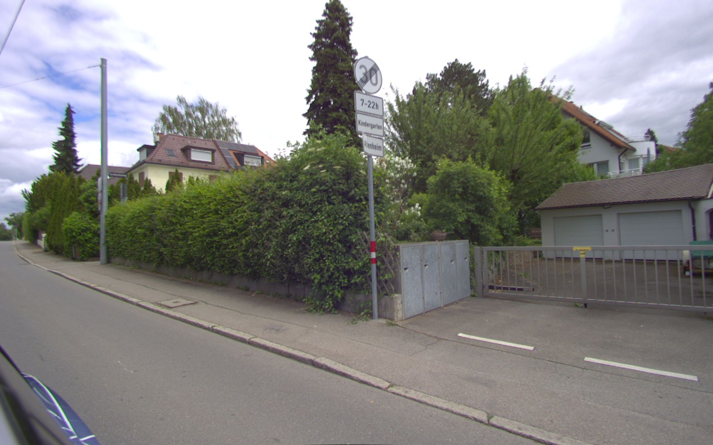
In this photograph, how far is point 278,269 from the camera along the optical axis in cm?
735

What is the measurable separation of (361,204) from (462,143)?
29.3 ft

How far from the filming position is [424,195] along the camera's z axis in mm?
10694

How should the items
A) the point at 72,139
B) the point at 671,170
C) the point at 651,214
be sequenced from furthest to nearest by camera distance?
the point at 72,139 → the point at 671,170 → the point at 651,214

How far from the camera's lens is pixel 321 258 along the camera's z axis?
21.9 feet

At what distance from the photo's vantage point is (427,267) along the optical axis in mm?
6627

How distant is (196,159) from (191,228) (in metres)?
30.6

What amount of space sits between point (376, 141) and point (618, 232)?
15165 millimetres

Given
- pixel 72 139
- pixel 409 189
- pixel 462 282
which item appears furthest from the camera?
pixel 72 139

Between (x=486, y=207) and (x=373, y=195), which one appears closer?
(x=373, y=195)

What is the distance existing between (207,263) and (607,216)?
54.7 feet

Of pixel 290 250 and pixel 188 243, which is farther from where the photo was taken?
pixel 188 243

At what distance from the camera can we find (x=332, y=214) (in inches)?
259

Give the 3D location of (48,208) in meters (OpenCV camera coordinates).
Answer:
(-23.41, -0.99, 28.65)

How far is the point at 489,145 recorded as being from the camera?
15.2m

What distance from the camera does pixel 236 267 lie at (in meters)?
8.94

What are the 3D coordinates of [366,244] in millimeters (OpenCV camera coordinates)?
(268, 389, 6312)

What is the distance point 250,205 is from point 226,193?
52.6 inches

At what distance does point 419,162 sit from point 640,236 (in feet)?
42.1

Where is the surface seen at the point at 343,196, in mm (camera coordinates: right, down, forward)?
(-137, -426, 6493)

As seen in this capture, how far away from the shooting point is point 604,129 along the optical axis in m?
28.8

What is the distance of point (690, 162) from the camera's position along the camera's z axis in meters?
19.3

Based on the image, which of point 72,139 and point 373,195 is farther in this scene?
point 72,139
